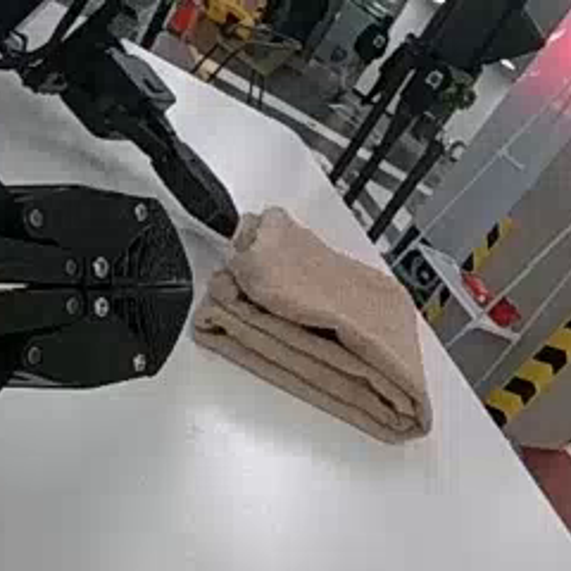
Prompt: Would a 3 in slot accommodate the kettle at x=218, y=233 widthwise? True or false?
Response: not in frame

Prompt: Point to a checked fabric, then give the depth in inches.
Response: can't see any checked fabric

